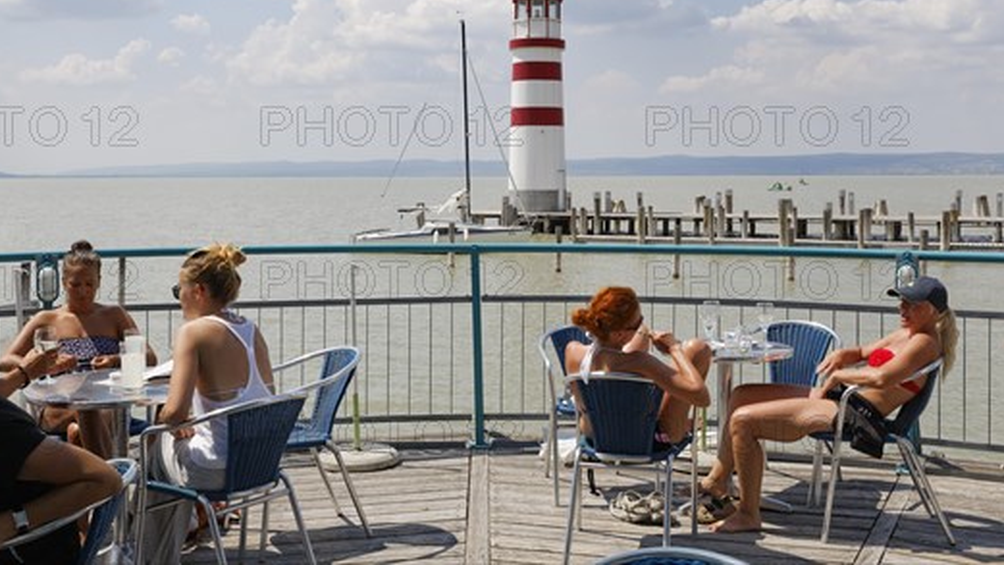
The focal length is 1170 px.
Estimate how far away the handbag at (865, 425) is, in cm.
554.3
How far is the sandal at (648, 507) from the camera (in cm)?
577.3
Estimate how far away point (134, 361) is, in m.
4.82
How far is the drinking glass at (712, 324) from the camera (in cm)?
615.2
